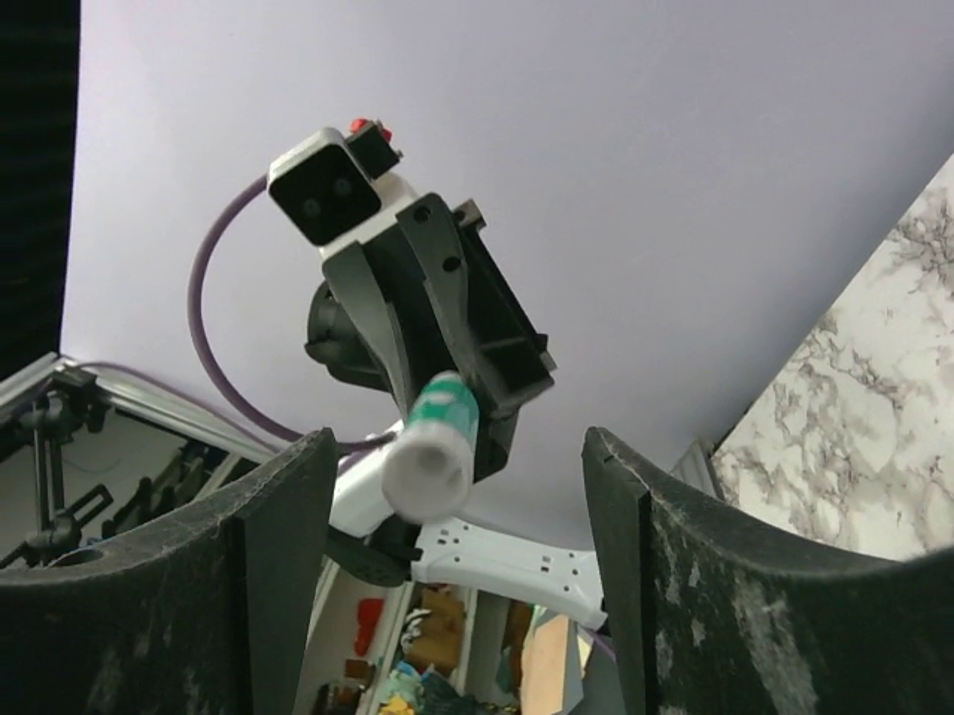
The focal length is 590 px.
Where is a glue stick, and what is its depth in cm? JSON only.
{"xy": [428, 462], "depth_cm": 12.5}
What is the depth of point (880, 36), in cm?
57.3
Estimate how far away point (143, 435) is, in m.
2.778
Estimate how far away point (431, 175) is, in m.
0.696
